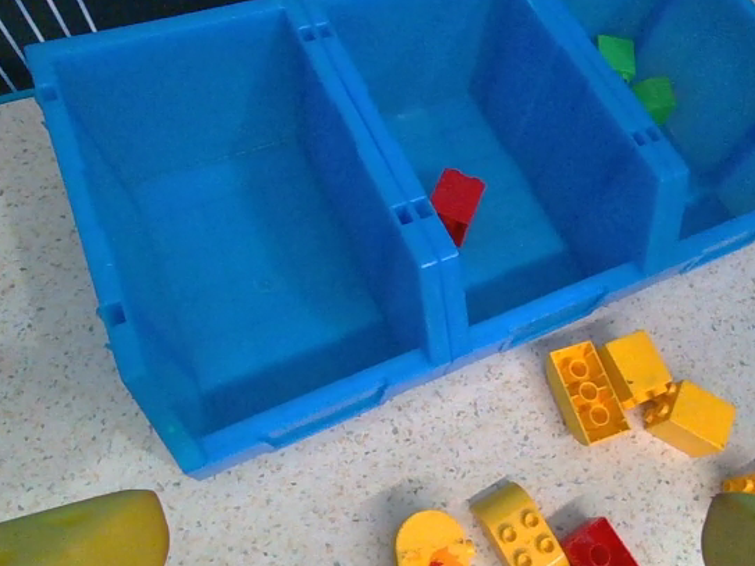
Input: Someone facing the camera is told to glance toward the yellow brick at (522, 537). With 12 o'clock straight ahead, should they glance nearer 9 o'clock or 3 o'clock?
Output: 9 o'clock
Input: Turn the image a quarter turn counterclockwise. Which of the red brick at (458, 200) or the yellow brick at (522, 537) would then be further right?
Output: the yellow brick
